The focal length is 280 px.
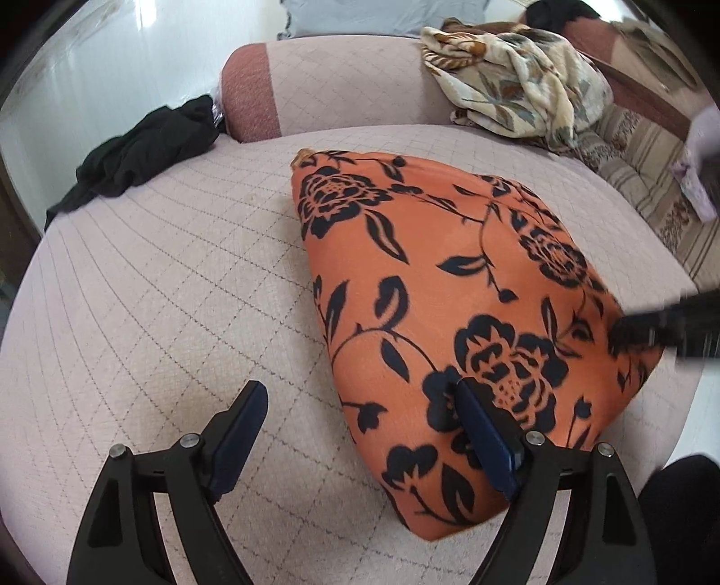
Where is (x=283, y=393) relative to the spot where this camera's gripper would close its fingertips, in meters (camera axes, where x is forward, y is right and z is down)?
(0.018, -0.042, 0.015)

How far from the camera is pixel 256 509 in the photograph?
0.10 metres

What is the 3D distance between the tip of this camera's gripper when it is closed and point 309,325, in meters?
0.06

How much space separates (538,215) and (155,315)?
34.5cm

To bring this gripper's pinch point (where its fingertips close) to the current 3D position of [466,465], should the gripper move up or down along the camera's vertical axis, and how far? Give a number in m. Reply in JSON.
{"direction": "down", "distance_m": 0.024}

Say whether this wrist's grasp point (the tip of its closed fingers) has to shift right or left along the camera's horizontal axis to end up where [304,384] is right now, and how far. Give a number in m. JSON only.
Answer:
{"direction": "left", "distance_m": 0.031}

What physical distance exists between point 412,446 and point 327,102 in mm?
558

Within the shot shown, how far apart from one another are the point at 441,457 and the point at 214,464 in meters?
0.08

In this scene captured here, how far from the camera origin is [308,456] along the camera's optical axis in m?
0.13

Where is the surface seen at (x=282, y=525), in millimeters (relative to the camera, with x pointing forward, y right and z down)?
(101, -38, 108)

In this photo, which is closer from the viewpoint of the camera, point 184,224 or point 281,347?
point 281,347

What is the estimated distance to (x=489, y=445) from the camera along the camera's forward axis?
74 millimetres

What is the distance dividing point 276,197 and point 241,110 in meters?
0.31

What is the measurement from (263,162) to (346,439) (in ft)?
1.21

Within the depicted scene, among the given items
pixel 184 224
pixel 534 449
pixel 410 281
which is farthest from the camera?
pixel 184 224

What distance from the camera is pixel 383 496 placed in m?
0.12

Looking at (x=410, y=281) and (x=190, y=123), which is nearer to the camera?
(x=410, y=281)

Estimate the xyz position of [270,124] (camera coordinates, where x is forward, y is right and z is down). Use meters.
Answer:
(0.419, -0.167, -0.344)

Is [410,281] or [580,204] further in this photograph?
[580,204]

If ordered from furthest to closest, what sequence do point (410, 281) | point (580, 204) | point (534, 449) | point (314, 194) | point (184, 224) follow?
point (580, 204) > point (184, 224) > point (314, 194) > point (410, 281) > point (534, 449)

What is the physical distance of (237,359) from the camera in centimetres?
15.9

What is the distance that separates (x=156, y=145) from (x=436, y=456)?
52.3 centimetres

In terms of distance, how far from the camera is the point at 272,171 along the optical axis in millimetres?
319

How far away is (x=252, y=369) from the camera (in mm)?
156

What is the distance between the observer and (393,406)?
0.10 m

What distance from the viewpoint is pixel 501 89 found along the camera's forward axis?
1.253 ft

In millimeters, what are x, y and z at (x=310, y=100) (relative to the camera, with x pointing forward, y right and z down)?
(409, -91, -391)
